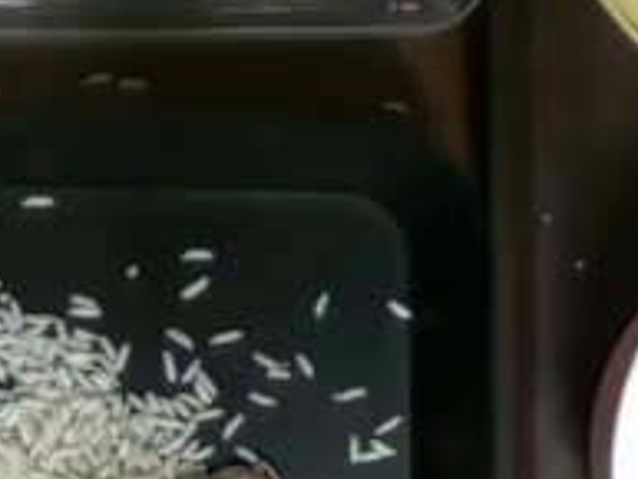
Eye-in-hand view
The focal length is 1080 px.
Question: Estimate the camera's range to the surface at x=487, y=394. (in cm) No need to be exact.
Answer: Approx. 25cm

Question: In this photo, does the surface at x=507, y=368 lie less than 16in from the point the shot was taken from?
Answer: Yep

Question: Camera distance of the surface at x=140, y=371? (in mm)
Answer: Approx. 250mm

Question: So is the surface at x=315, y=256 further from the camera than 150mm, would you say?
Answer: Yep

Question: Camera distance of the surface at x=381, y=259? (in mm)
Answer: Approx. 257mm

